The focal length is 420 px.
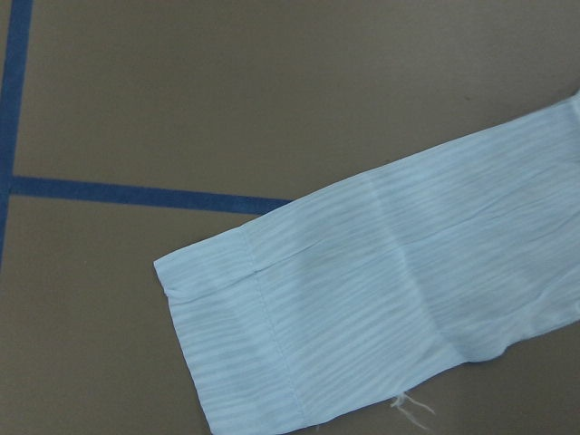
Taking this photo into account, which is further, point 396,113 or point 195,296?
point 396,113

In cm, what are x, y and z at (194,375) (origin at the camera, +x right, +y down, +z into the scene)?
(-5.0, 8.0, 21.8)

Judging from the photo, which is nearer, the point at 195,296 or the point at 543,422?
the point at 195,296

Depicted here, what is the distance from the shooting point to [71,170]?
21.5 centimetres

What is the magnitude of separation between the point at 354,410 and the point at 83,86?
0.23 meters

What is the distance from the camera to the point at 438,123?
0.851 feet

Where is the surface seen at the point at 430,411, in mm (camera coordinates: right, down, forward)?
(81, 111, 243)

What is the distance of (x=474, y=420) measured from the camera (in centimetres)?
24.8

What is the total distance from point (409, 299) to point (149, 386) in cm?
14.8

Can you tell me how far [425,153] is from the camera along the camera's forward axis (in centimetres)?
25.5

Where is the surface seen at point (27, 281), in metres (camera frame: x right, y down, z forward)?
(-0.129, 0.030, 0.207)

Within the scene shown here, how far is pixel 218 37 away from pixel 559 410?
304 mm

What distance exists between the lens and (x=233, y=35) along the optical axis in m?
0.24

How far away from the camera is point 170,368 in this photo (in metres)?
0.22

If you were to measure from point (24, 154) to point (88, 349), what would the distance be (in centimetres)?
10.3

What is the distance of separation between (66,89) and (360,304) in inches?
7.66

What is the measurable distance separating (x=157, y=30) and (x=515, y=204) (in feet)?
0.77

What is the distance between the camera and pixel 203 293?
8.72 inches

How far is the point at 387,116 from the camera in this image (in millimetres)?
253

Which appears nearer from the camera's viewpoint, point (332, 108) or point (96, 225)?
point (96, 225)

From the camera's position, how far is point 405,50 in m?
0.26
